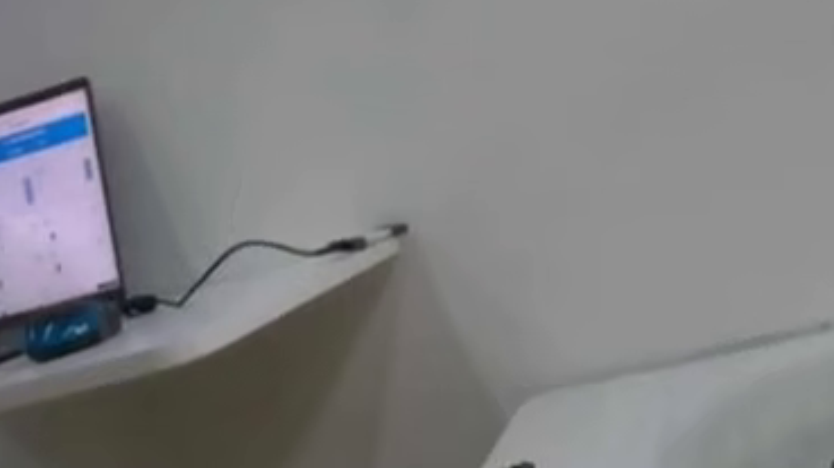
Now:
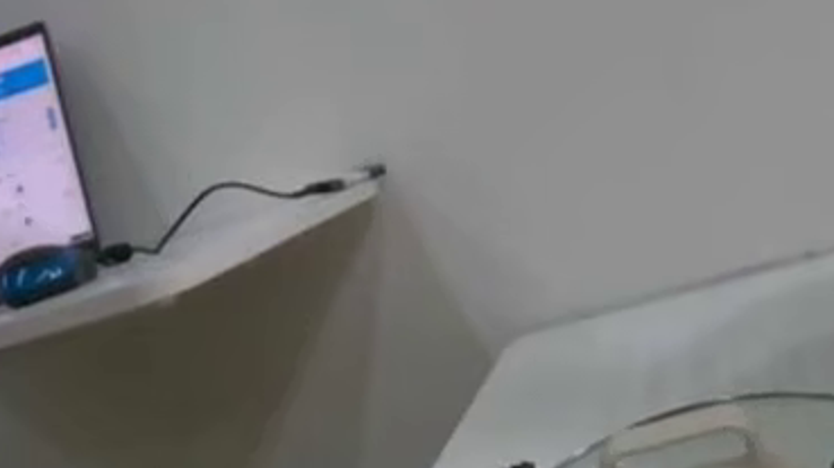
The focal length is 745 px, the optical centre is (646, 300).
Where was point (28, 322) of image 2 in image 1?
[51, 380]
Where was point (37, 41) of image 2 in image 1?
[79, 96]
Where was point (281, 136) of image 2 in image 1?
[307, 193]
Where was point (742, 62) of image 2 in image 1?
[762, 135]
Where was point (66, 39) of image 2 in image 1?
[106, 92]
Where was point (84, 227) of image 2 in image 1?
[111, 275]
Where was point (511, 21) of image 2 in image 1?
[537, 89]
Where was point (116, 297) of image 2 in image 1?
[138, 360]
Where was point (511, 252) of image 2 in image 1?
[528, 313]
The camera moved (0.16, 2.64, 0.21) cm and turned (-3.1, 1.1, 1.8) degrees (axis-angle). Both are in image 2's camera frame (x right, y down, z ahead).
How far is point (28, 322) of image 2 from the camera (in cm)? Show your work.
Same point in image 1: (51, 380)
Lens distortion: too large to triangulate
Depth by eye ~ 51.5 cm
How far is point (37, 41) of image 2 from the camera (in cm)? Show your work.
Same point in image 1: (79, 96)
Lens distortion: too large to triangulate
Depth by eye ~ 75.3 cm
